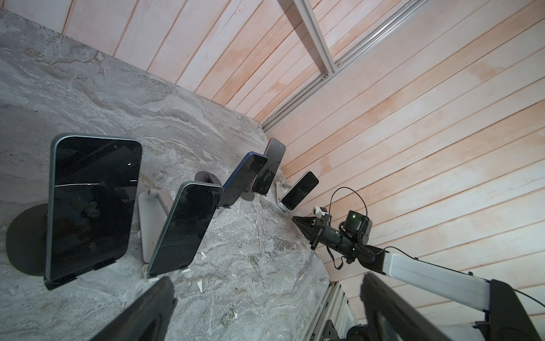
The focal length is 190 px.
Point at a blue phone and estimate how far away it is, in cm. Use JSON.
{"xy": [247, 171], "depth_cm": 40.0}
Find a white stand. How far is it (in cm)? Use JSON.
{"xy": [281, 194], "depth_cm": 72.9}
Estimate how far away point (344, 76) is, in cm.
78.6
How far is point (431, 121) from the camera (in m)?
0.65
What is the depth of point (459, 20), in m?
0.61
